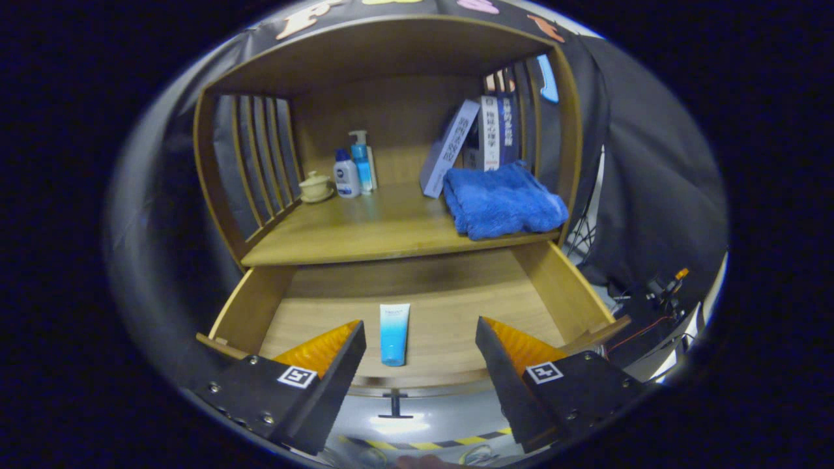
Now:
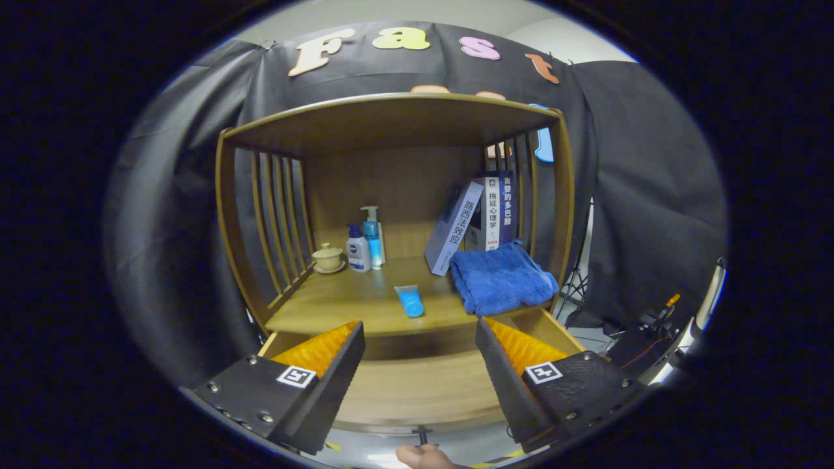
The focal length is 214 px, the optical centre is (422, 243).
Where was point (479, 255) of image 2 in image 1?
[475, 173]
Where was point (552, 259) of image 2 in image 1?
[558, 180]
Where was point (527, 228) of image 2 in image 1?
[530, 154]
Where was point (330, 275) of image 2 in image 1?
[317, 204]
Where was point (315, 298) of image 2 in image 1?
[297, 227]
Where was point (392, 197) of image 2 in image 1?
[383, 123]
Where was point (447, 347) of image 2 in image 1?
[436, 281]
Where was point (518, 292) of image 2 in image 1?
[520, 211]
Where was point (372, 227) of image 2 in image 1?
[360, 150]
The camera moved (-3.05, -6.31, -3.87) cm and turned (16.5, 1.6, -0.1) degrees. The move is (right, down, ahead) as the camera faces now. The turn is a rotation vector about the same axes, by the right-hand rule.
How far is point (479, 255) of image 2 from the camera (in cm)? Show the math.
In image 1: (475, 173)
Lens distortion: too large to triangulate
Depth ≈ 43.1 cm
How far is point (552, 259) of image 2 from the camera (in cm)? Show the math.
In image 1: (558, 180)
Lens distortion: too large to triangulate
Depth ≈ 33.5 cm
